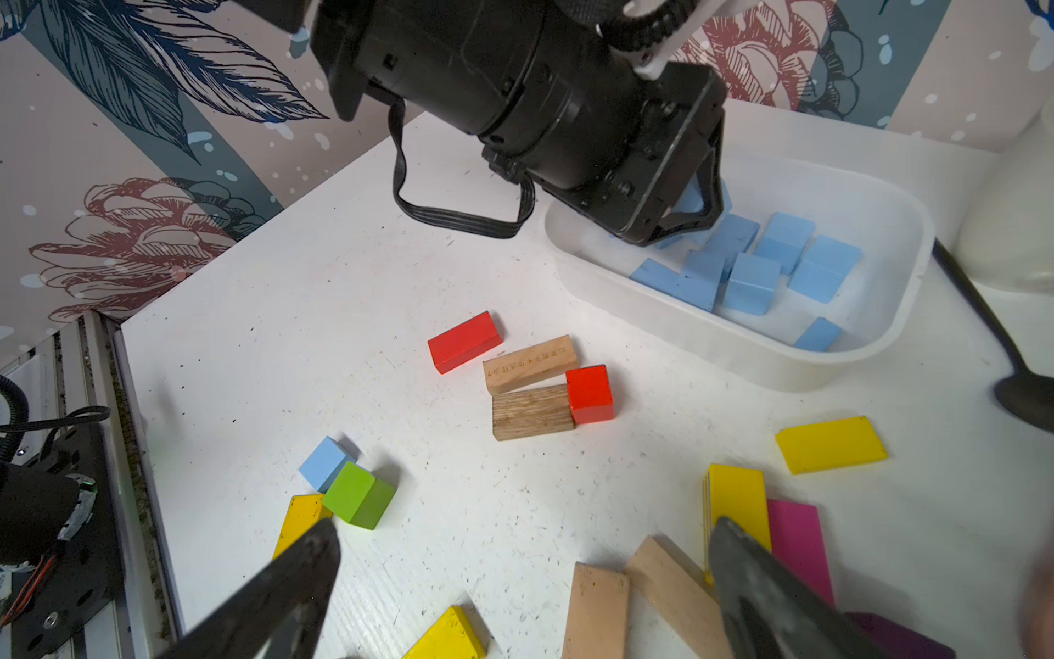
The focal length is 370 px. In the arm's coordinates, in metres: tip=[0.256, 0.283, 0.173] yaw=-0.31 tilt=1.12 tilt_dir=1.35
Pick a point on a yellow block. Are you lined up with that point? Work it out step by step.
Yellow block: pixel (832, 445)
Spot straight below the gripper: (570, 585)
Error right in the picture ≈ 0.162 m
Error up in the picture ≈ 0.067 m
Picture right, in the arm's axes = (cos(yaw), sin(yaw)) = (cos(-0.31), sin(-0.31)) = (0.952, -0.305)
Picture up, in the arm's axes = (-sin(yaw), cos(yaw)) = (0.305, 0.952)
Move = error right · picture right + error up · picture up = 0.162 · (0.952, -0.305) + 0.067 · (0.305, 0.952) = (0.175, 0.014) m
New position = tip + move = (0.256, 0.283) + (0.175, 0.014) = (0.431, 0.297) m
Distance to move = √(0.175² + 0.014²) = 0.176 m
Lined up (within 0.02 m)? 0.176 ≥ 0.02, so no
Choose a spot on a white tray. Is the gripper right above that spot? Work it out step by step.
White tray: pixel (862, 211)
Spot straight below the gripper: (570, 585)
Error right in the picture ≈ 0.230 m
Error up in the picture ≈ 0.212 m
Picture right, in the arm's axes = (cos(yaw), sin(yaw)) = (cos(-0.31), sin(-0.31)) = (0.952, -0.305)
Picture up, in the arm's axes = (-sin(yaw), cos(yaw)) = (0.305, 0.952)
Move = error right · picture right + error up · picture up = 0.230 · (0.952, -0.305) + 0.212 · (0.305, 0.952) = (0.284, 0.132) m
New position = tip + move = (0.256, 0.283) + (0.284, 0.132) = (0.540, 0.415) m
Distance to move = √(0.284² + 0.132²) = 0.313 m
Lined up (within 0.02 m)? 0.313 ≥ 0.02, so no
